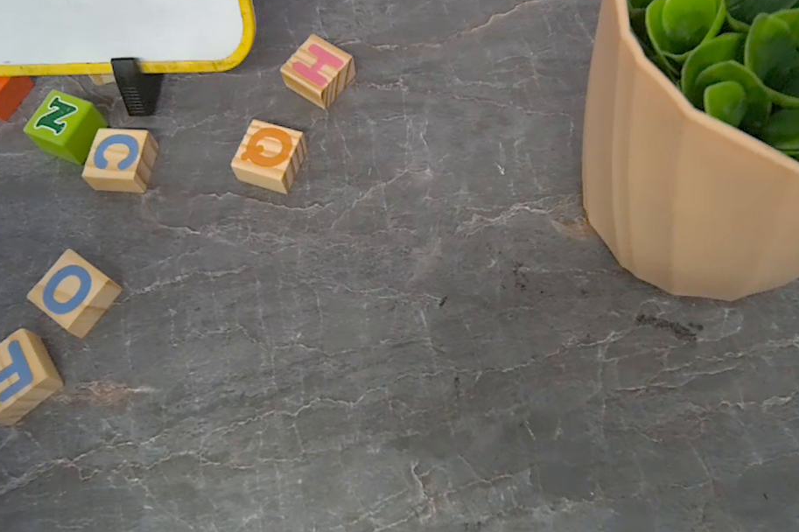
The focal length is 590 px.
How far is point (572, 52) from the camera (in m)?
0.335
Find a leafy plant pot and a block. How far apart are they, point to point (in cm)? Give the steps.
Leafy plant pot: pixel (715, 216), depth ~ 19.6 cm
Block: pixel (73, 293), depth ~ 28.7 cm
Difference in the image plane ~ 26.3 cm
Depth difference = 28.7 - 19.6 = 9.1 cm
Total distance = sqrt(difference in the image plane**2 + depth difference**2) = sqrt(26.3**2 + 9.1**2) = 27.8 cm
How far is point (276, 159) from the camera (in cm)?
30.6
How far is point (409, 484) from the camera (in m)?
0.252
